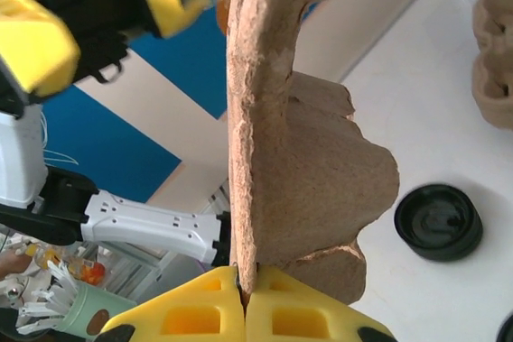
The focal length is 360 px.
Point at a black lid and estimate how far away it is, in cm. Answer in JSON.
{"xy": [437, 221], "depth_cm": 43.0}
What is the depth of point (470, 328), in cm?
38.5
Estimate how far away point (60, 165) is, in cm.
72.9
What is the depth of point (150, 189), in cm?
82.4
